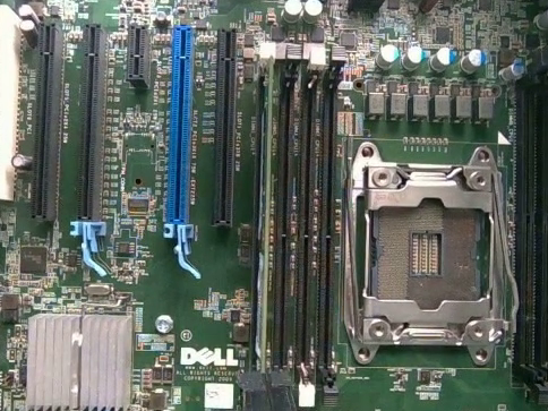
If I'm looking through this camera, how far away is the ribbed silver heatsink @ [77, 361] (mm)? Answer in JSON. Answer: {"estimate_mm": 190}
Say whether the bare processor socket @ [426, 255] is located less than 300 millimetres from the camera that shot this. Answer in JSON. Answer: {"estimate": true}
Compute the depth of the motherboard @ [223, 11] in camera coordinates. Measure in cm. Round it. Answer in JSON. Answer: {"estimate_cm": 21}
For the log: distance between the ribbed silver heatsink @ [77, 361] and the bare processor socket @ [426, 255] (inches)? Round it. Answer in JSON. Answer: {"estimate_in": 7}
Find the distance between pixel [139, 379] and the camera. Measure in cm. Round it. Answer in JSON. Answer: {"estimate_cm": 20}
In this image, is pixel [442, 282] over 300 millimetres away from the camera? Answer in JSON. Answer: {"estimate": false}
